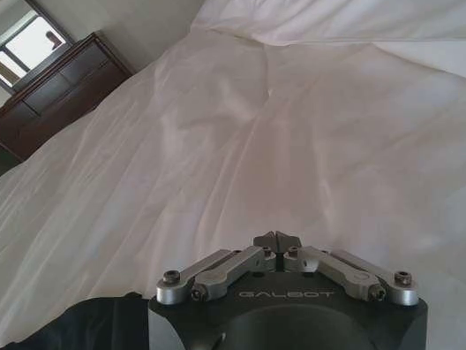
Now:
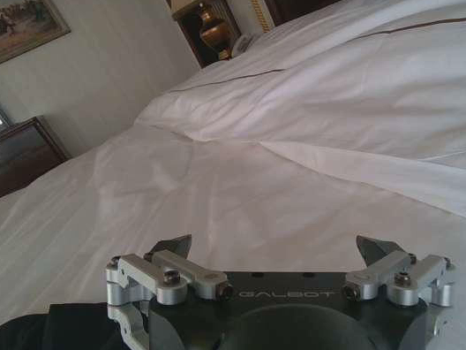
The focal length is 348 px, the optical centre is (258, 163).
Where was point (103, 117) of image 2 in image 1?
[160, 25]
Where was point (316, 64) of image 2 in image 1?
out of view
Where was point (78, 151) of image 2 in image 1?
[141, 65]
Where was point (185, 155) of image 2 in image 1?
[258, 66]
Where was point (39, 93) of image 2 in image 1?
[93, 5]
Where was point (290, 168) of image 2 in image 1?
[445, 85]
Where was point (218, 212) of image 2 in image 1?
[331, 166]
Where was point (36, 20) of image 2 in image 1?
out of view
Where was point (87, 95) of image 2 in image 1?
[140, 1]
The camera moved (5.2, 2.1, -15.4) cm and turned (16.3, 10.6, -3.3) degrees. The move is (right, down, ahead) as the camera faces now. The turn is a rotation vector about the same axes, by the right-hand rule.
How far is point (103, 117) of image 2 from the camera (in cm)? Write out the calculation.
Same point in image 1: (160, 25)
Lens distortion: small
Without the rotation = (160, 25) rotated by (-16.3, -10.6, 3.3) degrees = (101, 118)
Parallax in x = 101 − 103 = -2 px, too small to triangulate
Depth ≈ 329.7 cm
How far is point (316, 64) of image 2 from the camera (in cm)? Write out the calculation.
Same point in image 1: out of view, so can't triangulate
Depth ≈ 48.5 cm
